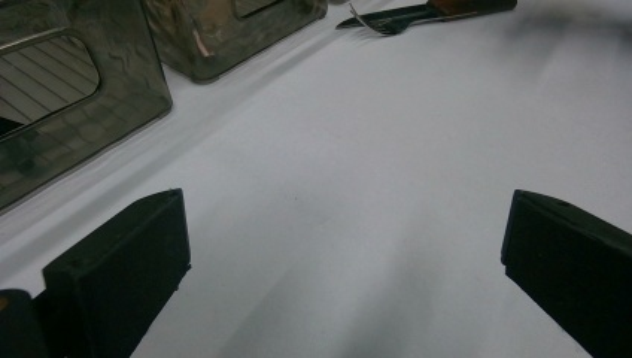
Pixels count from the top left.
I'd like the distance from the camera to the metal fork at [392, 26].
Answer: 28.3 cm or so.
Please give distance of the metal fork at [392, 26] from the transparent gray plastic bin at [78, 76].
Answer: The distance is about 24.3 cm.
